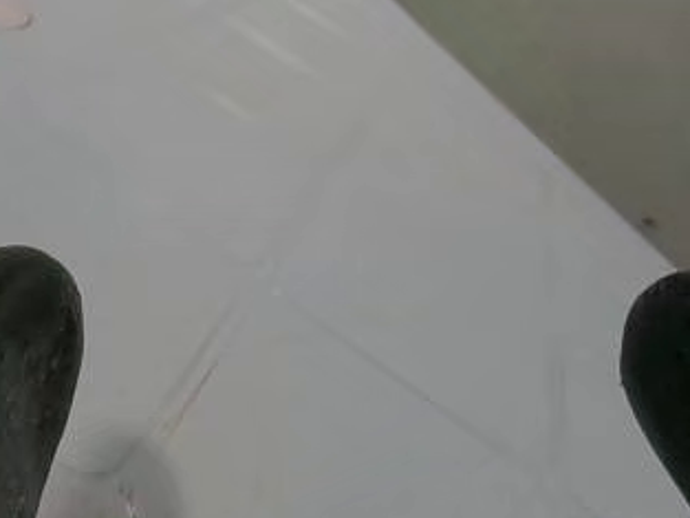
The real-world distance between the spot at pixel (98,448) and the spot at pixel (501,349) is approximately 0.170 m.
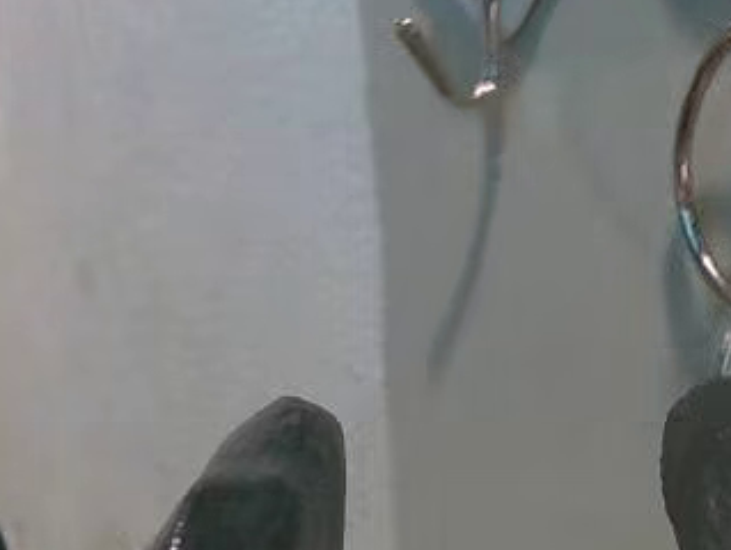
The real-world distance between the spot at pixel (225,523) and the spot at pixel (629,83) is approximately 0.099 m.
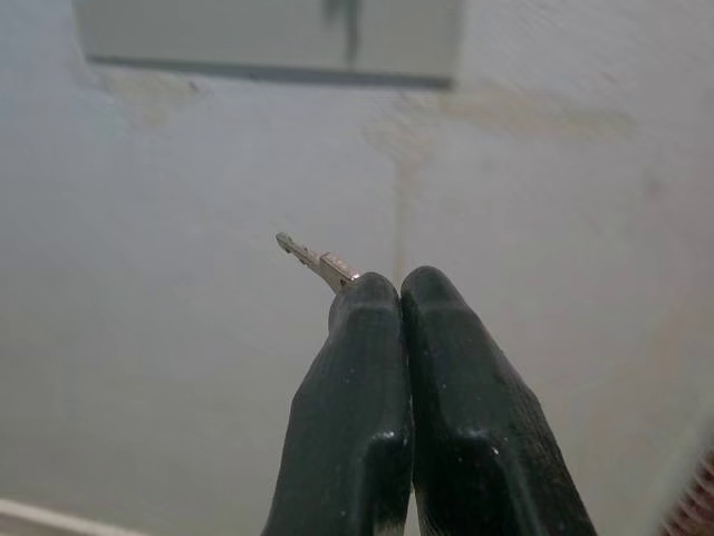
The real-world distance between the spot at pixel (668,122) and the spot at pixel (510,126) is approximately 0.095 m.
